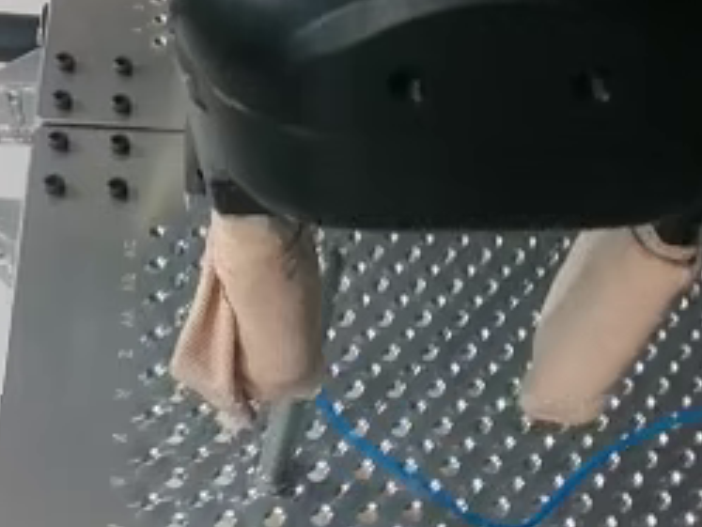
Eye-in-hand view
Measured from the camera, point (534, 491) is 0.383 m away.
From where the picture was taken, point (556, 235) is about 0.478 m away.
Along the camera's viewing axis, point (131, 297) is 0.409 m out.
